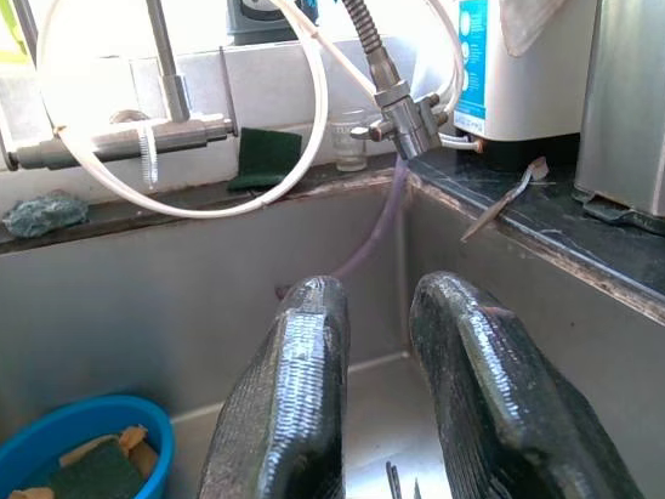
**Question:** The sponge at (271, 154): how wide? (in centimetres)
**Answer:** 5.6 centimetres

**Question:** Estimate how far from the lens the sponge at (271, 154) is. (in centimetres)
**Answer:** 49.3 centimetres

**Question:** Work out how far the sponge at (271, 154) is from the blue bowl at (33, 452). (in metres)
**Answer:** 0.361 metres

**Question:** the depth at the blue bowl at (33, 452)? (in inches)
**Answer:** 17.6 inches

